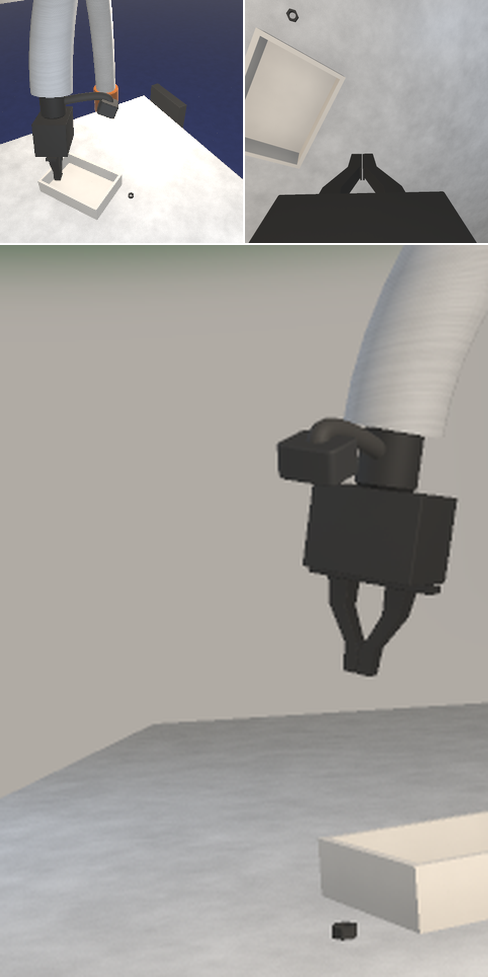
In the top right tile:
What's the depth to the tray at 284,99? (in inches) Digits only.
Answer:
9.6
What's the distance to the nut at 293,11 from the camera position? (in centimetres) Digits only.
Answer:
20.5
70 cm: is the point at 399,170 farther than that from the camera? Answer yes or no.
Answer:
no
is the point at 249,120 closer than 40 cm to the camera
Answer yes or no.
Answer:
yes
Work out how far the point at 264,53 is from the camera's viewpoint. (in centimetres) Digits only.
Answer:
21.5
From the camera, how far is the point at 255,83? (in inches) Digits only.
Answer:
8.9
